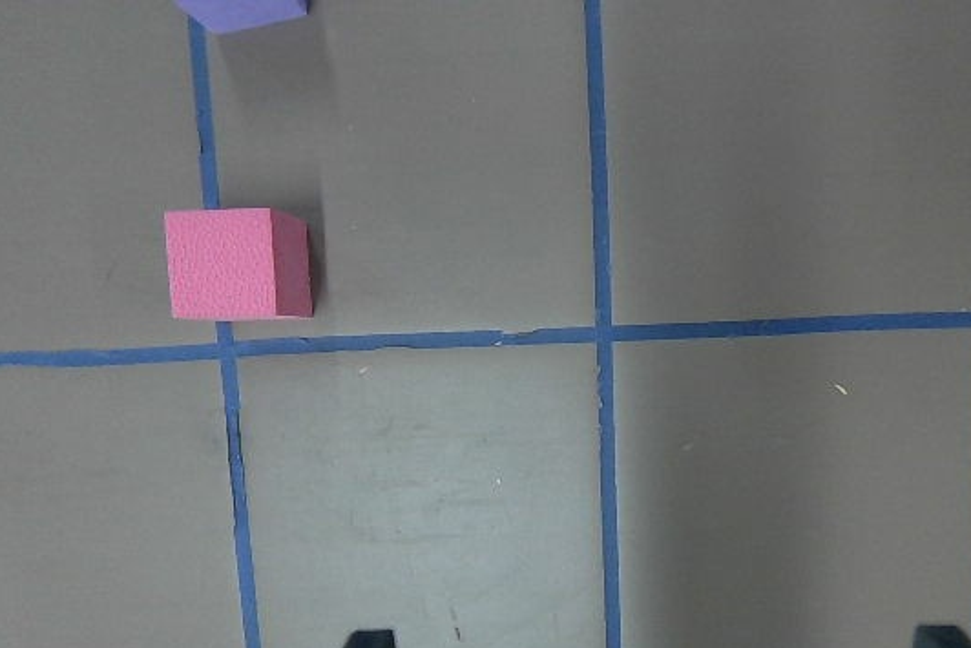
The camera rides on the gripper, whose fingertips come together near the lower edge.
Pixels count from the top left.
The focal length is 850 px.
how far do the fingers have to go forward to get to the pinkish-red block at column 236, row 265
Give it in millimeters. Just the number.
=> 328
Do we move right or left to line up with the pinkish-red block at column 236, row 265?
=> left
